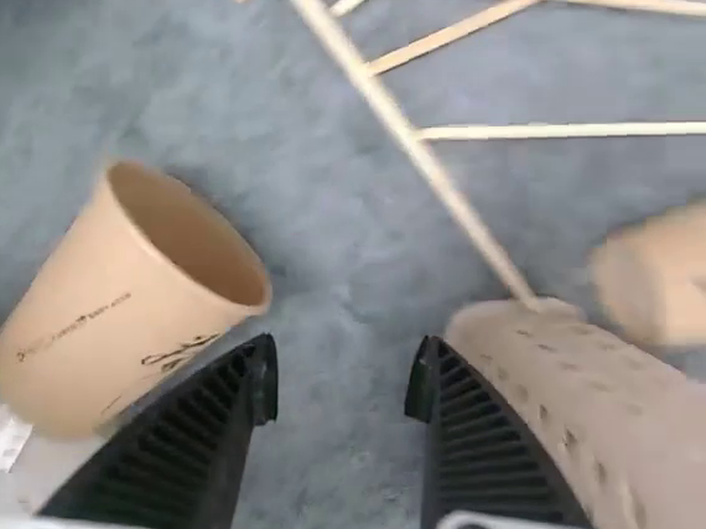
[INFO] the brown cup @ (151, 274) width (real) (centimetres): 5.7
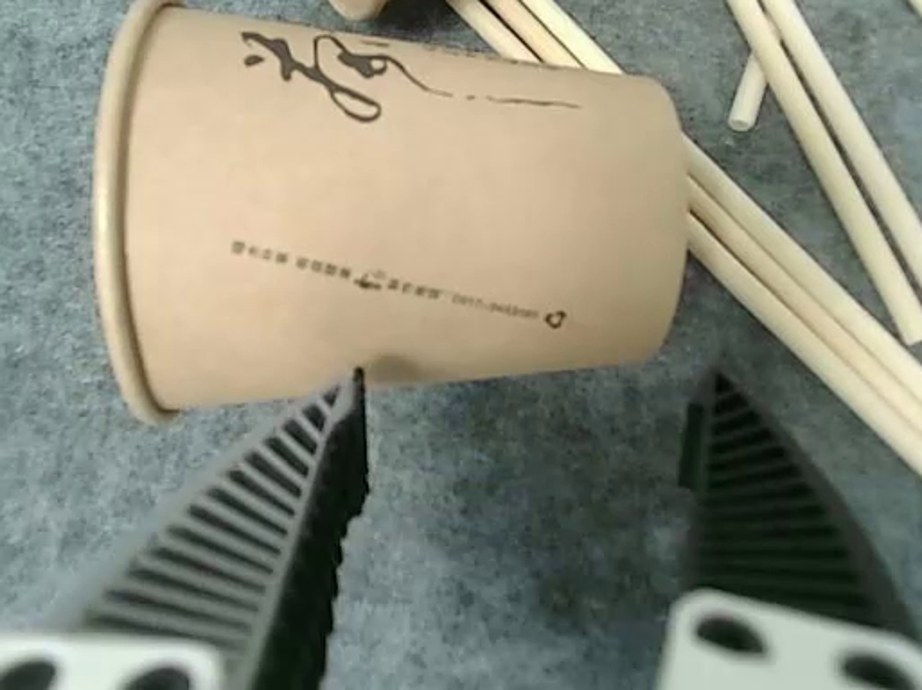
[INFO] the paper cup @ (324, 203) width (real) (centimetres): 5.6
